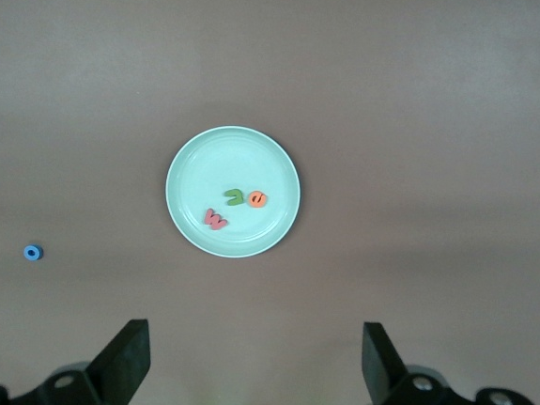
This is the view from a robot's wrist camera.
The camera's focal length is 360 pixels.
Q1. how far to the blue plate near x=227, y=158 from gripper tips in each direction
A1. left: 6.8 cm / up: 7.4 cm / forward: 39.1 cm

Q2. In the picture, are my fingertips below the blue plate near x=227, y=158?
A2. yes

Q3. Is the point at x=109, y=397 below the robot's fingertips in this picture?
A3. yes

